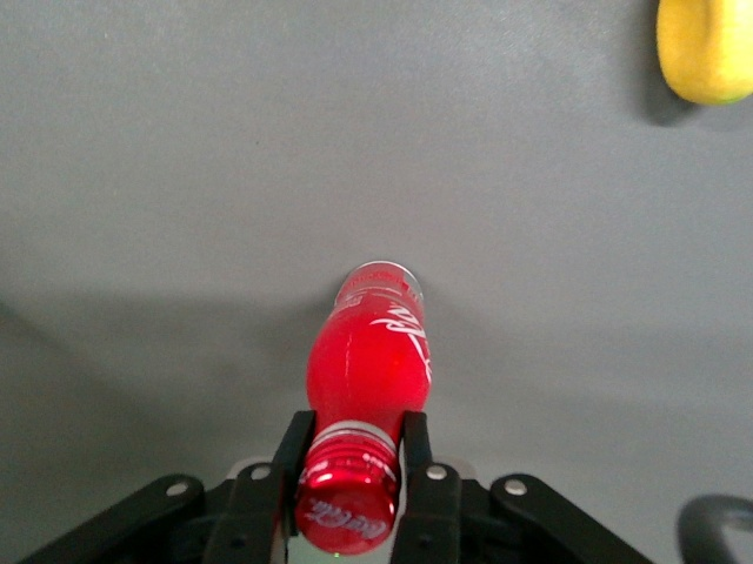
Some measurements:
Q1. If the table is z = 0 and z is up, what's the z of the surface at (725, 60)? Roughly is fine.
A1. around 4 centimetres

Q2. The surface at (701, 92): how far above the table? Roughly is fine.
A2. around 3 centimetres

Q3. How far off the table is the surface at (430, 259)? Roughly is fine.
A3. around 0 centimetres

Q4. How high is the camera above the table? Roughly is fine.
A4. around 28 centimetres

